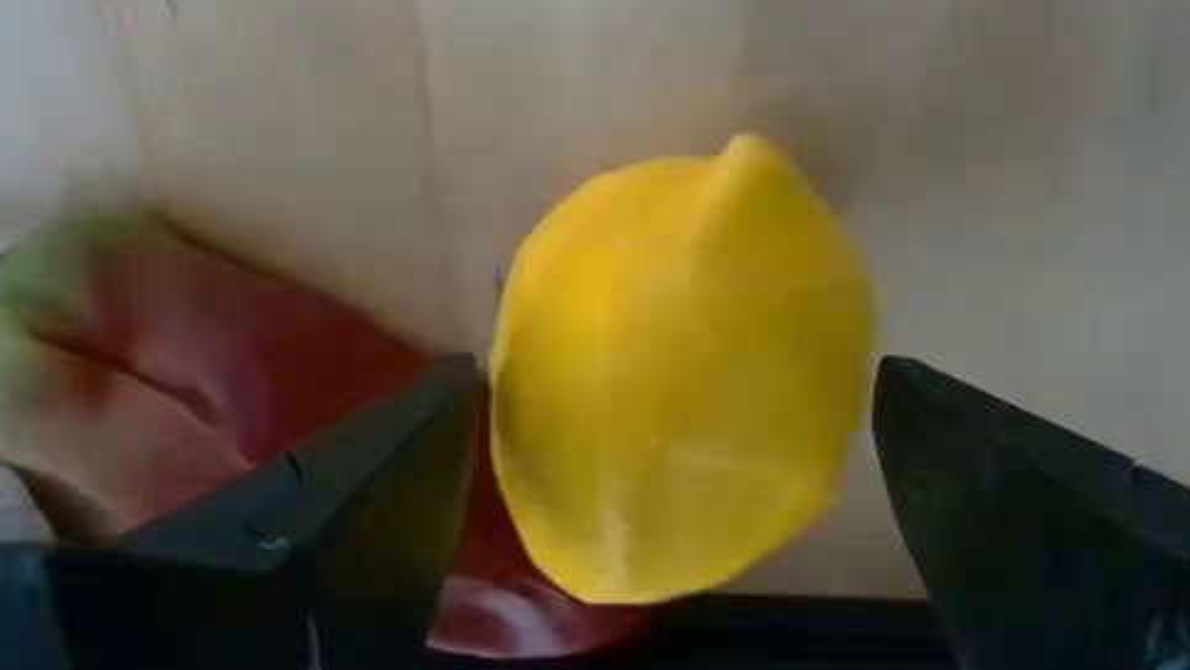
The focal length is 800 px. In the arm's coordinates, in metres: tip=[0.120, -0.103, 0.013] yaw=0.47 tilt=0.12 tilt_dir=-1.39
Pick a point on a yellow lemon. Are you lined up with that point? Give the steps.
Yellow lemon: at (678, 358)
Where the gripper would land: (651, 390)
Offset right in the picture ≈ 0.001 m
Offset up in the picture ≈ 0.015 m
Picture right, in the arm's axes = (cos(yaw), sin(yaw)) = (cos(0.47), sin(0.47)) = (0.892, 0.453)
Picture up, in the arm's axes = (-sin(yaw), cos(yaw)) = (-0.453, 0.892)
Move = offset right × picture right + offset up × picture up = 0.001 × (0.892, 0.453) + 0.015 × (-0.453, 0.892) = (-0.006, 0.014) m
Goal = tip + move = (0.120, -0.103) + (-0.006, 0.014) = (0.114, -0.089) m
Distance to move = √((-0.006)² + 0.014²) = 0.015 m
Lined up (within 0.02 m)? 0.015 < 0.02, so yes
